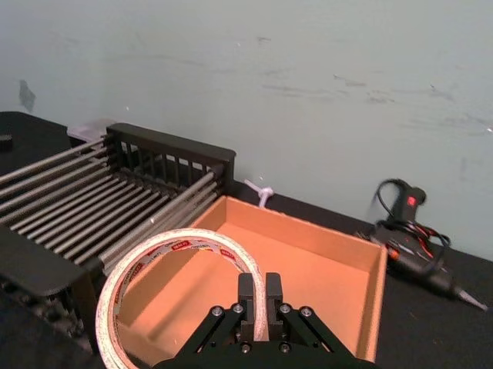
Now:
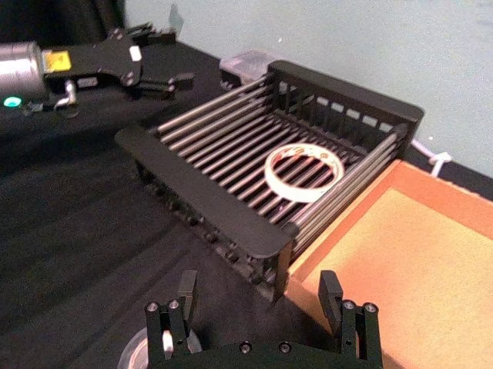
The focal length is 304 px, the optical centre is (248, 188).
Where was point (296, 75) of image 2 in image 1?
[132, 134]
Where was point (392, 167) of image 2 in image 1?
[218, 202]
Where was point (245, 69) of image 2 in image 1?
[92, 135]
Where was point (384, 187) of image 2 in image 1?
[216, 222]
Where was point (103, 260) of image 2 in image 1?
out of view
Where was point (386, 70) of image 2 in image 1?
[215, 126]
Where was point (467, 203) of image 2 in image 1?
[281, 223]
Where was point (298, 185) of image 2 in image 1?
hidden
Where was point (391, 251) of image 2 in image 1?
[222, 277]
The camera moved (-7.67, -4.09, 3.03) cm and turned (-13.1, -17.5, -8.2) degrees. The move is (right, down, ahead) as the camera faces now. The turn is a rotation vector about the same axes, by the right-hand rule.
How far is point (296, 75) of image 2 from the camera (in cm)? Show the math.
In image 1: (132, 134)
Lens distortion: small
Without the rotation = (132, 134) rotated by (13.1, 17.5, 8.2) degrees = (239, 54)
Disparity in x = 239 - 296 = -57 px
Pixels from centre = 239 - 248 = -9 px
Depth = (focal length * move right - pixels from centre * move ahead) / disparity = (304 * (-7.67) - (-9) * 3.03) / (-57) = (-2331.68 - (-27.27)) / (-57) = -2304.41 / (-57) = 40.4 cm
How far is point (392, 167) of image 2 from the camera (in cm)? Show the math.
In image 1: (218, 202)
Lens distortion: small
Without the rotation = (218, 202) rotated by (13.1, 17.5, 8.2) degrees = (316, 133)
Disparity in x = 316 - 392 = -76 px
Pixels from centre = 316 - 248 = 68 px
Depth = (focal length * move right - pixels from centre * move ahead) / disparity = (304 * (-7.67) - 68 * 3.03) / (-76) = (-2331.68 - 206.04) / (-76) = -2537.72 / (-76) = 33.4 cm
